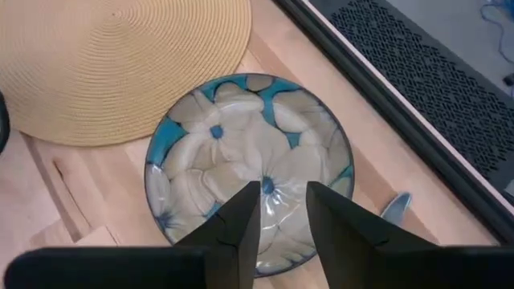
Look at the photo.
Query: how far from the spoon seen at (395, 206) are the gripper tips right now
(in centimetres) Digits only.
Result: 22.6
